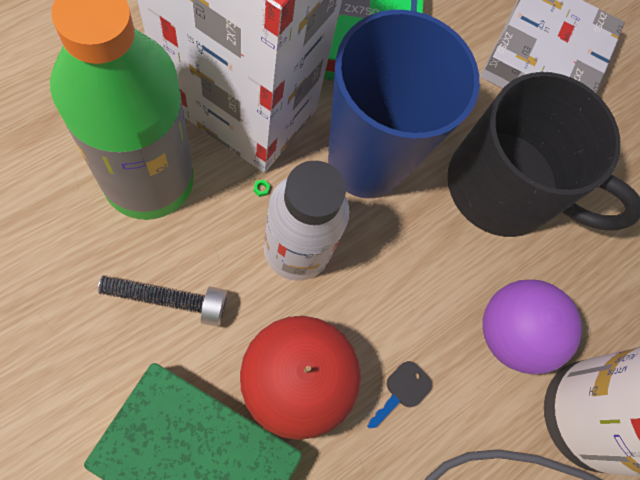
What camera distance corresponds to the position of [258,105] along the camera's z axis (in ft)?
1.10

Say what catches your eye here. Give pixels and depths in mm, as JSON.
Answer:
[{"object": "ball", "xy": [532, 326], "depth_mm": 346}, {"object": "bottle", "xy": [122, 107], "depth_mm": 275}]

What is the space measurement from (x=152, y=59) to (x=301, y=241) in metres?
0.11

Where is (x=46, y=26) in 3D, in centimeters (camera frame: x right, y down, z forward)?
(-18.9, -14.7, 42.5)

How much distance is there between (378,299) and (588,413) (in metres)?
0.14

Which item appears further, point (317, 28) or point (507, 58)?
point (507, 58)

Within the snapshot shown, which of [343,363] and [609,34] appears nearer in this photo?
[343,363]

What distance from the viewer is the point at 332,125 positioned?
0.36m

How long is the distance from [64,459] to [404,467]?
0.19m

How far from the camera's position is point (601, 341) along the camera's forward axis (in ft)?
1.33

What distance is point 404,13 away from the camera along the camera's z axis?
33.1 centimetres

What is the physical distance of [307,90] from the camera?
375 mm

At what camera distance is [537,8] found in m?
0.45

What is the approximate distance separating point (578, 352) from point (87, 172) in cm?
33.9

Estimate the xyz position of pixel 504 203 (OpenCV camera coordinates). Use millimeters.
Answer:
(113, -22, 377)

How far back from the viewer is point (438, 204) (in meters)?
0.42

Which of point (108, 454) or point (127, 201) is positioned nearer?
point (108, 454)

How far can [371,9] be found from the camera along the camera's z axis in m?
0.43
